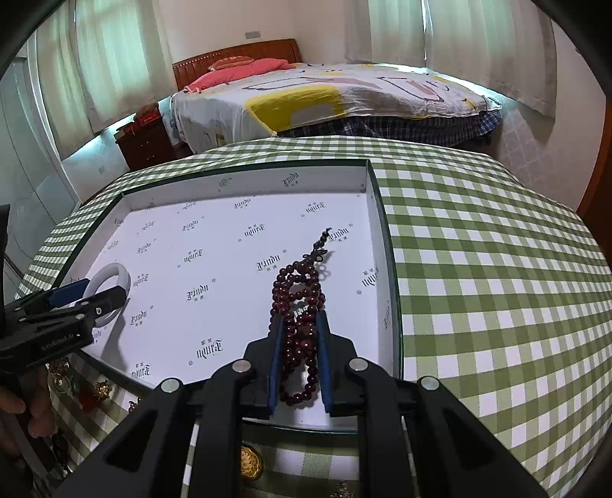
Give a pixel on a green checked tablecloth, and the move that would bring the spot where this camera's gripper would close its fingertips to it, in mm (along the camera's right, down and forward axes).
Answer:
[497,268], offset (166, -32, 14)

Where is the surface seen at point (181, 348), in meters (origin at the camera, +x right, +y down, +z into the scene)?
(-0.079, 0.057, 0.138)

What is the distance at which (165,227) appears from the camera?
230mm

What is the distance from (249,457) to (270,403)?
0.201 feet

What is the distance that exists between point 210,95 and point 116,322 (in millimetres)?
715

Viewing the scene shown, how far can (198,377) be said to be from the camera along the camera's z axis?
12.3 centimetres

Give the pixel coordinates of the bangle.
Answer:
[111,274]

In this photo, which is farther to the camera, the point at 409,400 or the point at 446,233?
the point at 446,233

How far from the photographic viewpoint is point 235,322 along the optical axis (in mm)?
146

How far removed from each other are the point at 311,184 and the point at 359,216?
61mm

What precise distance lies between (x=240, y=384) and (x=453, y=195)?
0.26 meters

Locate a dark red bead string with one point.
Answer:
[297, 284]

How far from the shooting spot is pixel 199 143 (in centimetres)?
88.3

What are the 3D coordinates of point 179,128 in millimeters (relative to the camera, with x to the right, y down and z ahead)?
(-958, -1087, 1486)

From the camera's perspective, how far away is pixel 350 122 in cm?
45.9

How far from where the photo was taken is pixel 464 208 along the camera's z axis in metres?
0.20

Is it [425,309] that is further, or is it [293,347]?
[425,309]

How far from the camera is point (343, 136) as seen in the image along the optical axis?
38.4cm

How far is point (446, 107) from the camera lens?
0.60 m

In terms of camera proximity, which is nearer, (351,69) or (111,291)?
(111,291)
